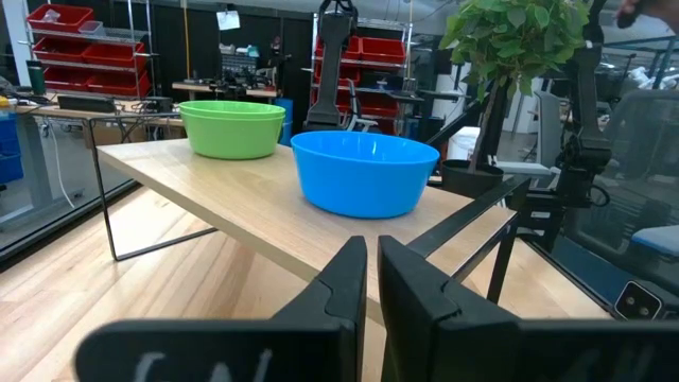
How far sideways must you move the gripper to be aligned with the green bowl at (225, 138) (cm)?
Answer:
left 13.5 cm
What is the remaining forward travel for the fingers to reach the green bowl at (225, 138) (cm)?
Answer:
approx. 26.6 cm
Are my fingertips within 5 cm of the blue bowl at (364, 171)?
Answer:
no
